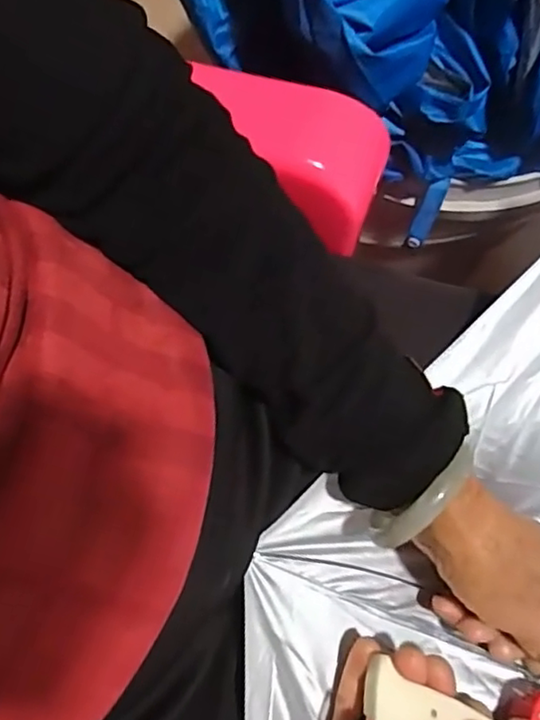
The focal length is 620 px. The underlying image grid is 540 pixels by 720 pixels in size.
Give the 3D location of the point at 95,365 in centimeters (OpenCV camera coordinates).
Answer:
(-6.9, 0.2, 23.7)

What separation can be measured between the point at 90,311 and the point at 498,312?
215mm

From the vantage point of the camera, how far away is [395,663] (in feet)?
1.05

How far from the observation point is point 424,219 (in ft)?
1.69

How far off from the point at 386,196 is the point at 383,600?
1.044ft

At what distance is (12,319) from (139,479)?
0.254 feet

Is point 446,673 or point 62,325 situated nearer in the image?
point 62,325

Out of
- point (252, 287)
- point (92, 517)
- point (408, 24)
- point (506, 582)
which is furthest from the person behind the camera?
point (408, 24)

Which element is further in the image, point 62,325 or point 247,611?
point 247,611

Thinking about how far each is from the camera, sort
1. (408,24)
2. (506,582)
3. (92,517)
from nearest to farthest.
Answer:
(92,517) < (506,582) < (408,24)

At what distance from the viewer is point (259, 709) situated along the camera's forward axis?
0.32m

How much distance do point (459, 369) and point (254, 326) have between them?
0.13 m

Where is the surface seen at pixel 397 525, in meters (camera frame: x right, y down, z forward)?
(0.060, 0.080, 0.299)

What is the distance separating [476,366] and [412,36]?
0.627ft

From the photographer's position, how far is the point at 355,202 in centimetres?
31.9

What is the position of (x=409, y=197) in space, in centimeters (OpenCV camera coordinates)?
(11.3, -13.3, 52.0)

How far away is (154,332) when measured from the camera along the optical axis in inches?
10.73

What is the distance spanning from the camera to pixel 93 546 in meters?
0.22

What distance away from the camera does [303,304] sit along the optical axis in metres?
0.28

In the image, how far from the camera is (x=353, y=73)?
35.1 cm

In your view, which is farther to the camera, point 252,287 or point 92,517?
point 252,287

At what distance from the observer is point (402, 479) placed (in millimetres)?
310

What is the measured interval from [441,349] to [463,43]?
0.20 m
